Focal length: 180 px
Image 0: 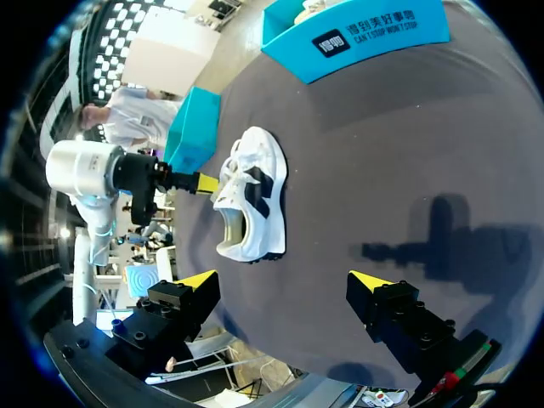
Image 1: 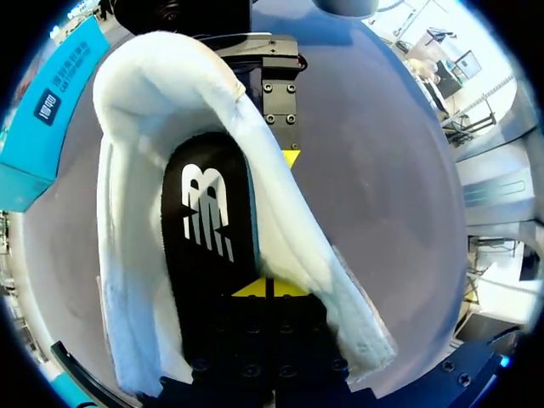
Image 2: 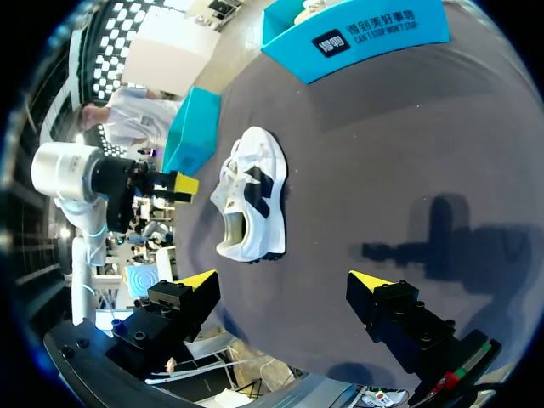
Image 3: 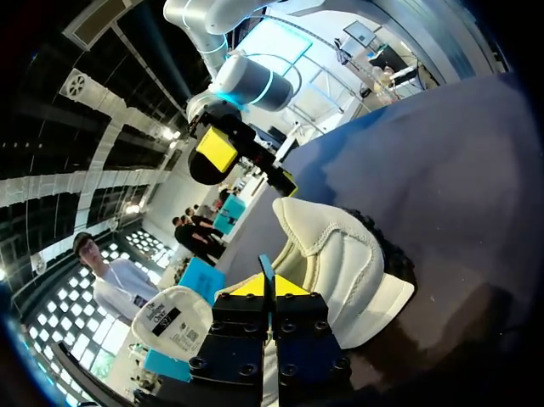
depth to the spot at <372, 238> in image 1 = 14.8 centimetres.
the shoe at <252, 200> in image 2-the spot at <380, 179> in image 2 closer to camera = The spot at <380, 179> in image 2.
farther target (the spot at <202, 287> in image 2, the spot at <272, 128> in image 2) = The spot at <272, 128> in image 2.
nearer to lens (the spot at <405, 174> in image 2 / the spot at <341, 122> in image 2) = The spot at <405, 174> in image 2.
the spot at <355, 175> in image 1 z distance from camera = 15.2 centimetres.
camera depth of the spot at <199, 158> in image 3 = 23.5 centimetres.
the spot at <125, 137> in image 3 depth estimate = 362.9 centimetres.
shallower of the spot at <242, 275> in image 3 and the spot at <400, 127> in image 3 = The spot at <400, 127> in image 3.
